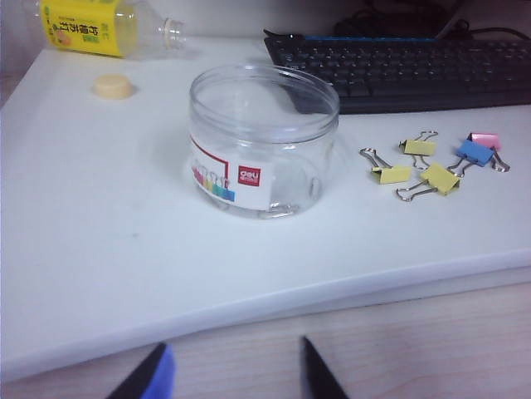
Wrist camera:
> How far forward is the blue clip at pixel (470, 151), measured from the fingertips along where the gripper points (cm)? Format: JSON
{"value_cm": 24.5}
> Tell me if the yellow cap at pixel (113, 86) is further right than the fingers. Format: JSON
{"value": false}
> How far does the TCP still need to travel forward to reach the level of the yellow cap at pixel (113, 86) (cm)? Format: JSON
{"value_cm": 29.9}
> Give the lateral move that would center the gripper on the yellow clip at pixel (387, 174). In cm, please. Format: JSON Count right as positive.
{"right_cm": 9.6}
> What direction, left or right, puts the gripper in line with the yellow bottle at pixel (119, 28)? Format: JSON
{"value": "left"}
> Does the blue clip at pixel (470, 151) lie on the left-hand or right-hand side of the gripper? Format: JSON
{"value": "right"}
